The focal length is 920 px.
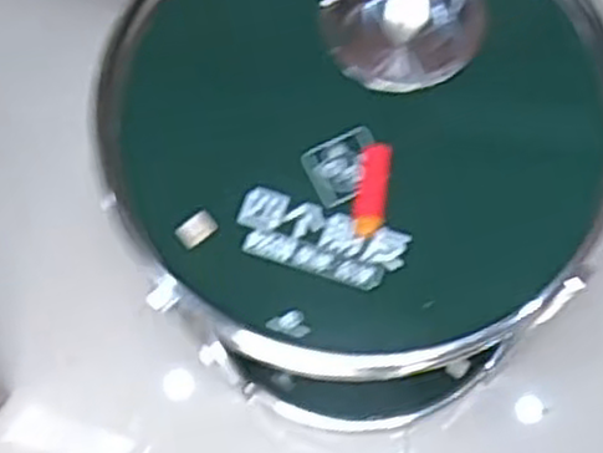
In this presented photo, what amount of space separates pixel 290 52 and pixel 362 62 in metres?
0.099

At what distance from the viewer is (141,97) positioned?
787 millimetres

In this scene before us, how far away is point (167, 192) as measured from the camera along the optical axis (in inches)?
30.84

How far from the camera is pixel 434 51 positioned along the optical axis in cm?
90.8

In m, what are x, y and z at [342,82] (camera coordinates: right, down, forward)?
(0.039, -0.135, 0.866)

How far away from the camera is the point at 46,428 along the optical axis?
5.752 feet

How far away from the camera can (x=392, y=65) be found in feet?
2.978

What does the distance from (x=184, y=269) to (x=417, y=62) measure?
1.058 ft

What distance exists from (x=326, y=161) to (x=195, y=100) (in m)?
0.123

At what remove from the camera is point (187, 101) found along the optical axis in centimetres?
79.7

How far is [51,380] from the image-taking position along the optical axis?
73.84 inches

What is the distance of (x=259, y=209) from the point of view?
793mm

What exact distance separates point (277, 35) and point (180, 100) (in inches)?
4.25

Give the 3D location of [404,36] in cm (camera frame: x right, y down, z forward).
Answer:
(10.4, -19.0, 91.5)

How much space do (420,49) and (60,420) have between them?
120.2cm

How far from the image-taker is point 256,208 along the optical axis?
0.794 m

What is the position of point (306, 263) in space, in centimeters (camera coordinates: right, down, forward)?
(0.5, 3.0, 77.7)
